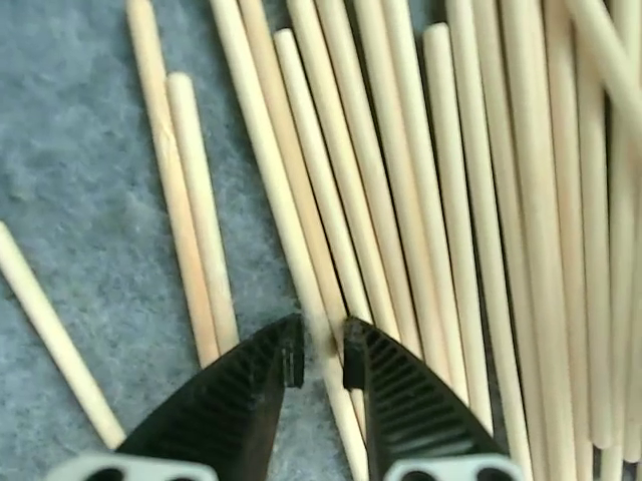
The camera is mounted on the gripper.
1. Range to the chopstick seen at 263,150? [mm] Roughly is fine.
108
2. Please give distance of the chopstick seen at 263,150 from point 227,404. [mm] Roughly is fine.
57
3. Can you tell how far point 590,302 is from the camera? [mm] Roughly is fine.
119
4. Point 590,302 and point 352,348: distance? [mm] Roughly is fine.
65
5. How far off is point 182,256 from whoever took this picture? [mm] Roughly is fine.
115
6. If I'm looking through this camera, how far away is point 107,292? [mm] Roughly is fine.
120
7. Work out how far point 146,159 is from the camera's viewpoint. [mm] Roughly is fine.
110
